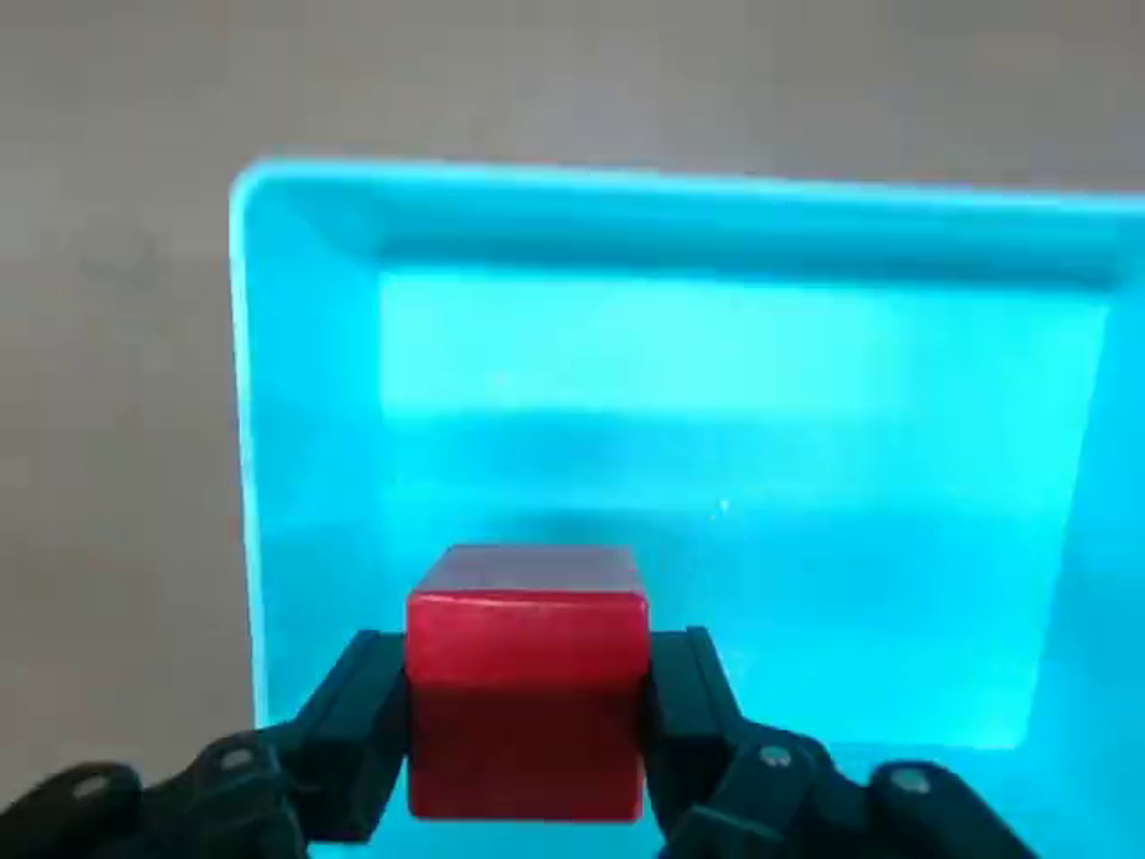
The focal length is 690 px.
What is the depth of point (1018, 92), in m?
0.266
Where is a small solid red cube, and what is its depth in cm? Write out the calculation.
Location: (526, 679)
Endpoints: (410, 705), (637, 705)
Apparent size = 637 - 410 = 227 px
Actual size ≈ 4.1 cm
Distance = focal length × actual size / apparent size = 690 × 4.1 / 227 = 12.5 cm
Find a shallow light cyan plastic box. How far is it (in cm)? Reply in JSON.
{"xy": [305, 448], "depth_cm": 23.1}
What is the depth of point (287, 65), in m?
0.267
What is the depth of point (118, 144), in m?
0.273
